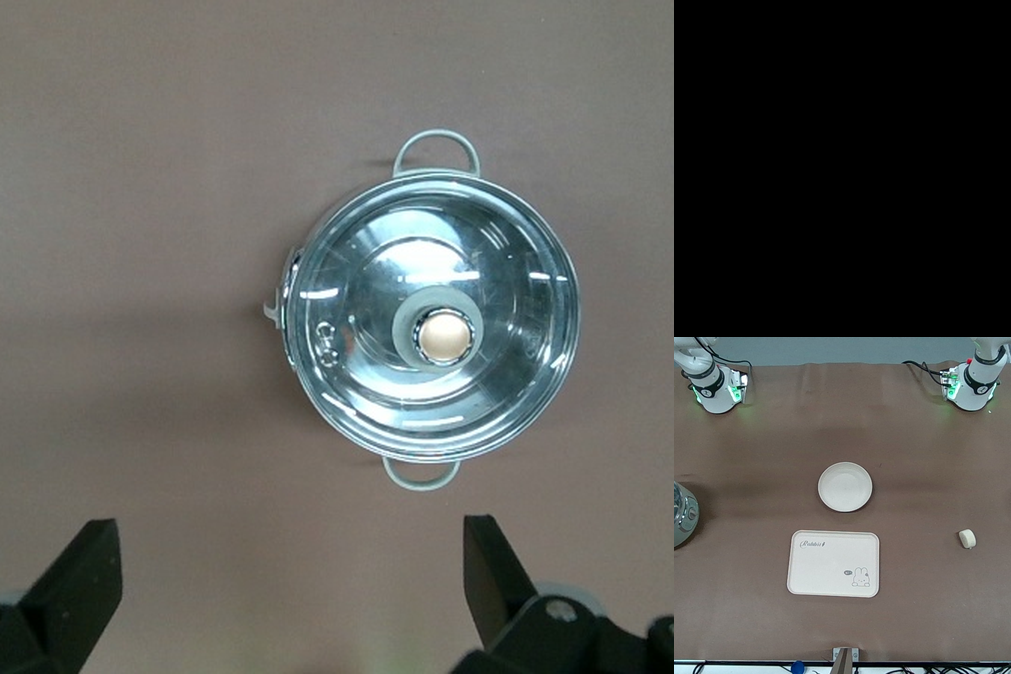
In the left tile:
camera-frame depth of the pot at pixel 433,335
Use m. 0.451 meters
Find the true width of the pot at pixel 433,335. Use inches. 10.3 inches
